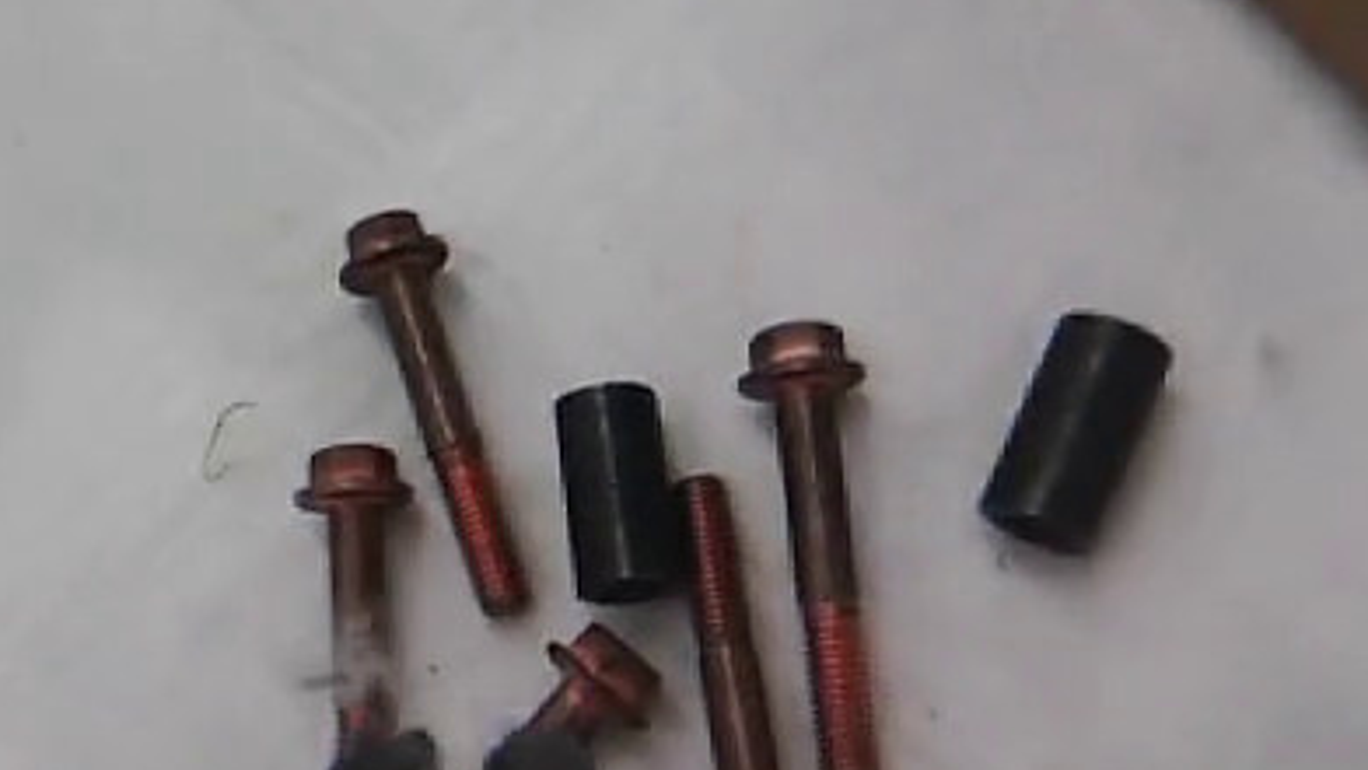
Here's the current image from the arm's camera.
Input: I need the width of the sleeve. In m, please. Just the number.
Output: 0.018
Input: Guess the length of the sleeve. In m, please. Just the number.
Output: 0.037
Input: What distance separates the sleeve from the camera in m? Just the number.
Output: 0.277
